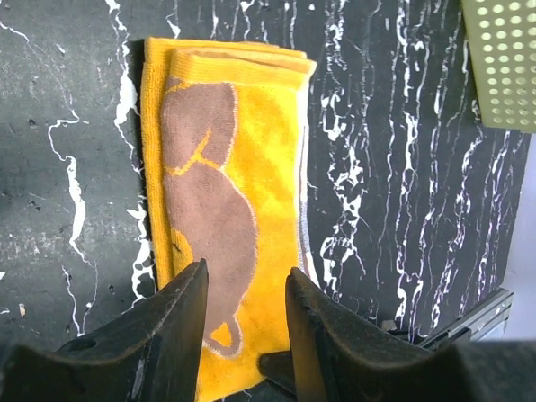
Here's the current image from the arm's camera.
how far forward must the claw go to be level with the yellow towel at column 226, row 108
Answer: 13.5 cm
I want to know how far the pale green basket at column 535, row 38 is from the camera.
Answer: 40.4 cm
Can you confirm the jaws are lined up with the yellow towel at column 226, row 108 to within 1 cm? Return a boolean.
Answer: false
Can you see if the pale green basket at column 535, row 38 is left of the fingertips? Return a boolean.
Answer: false
